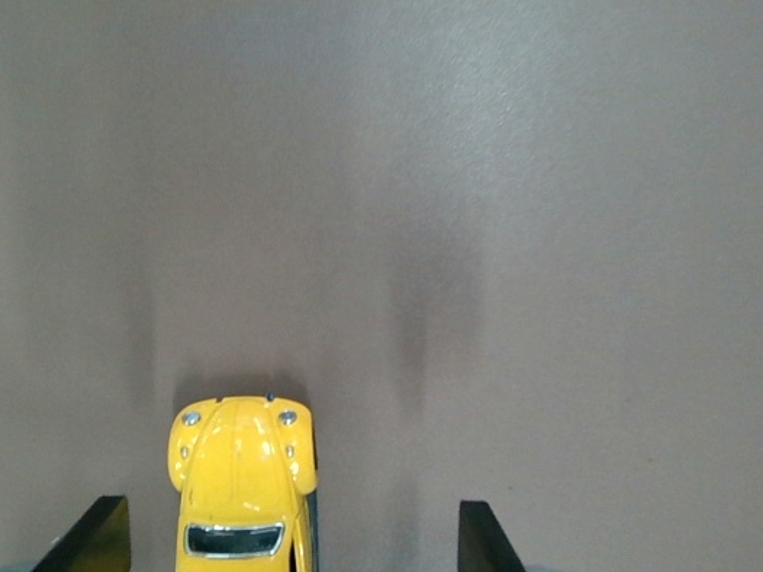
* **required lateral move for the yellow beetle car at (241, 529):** Left
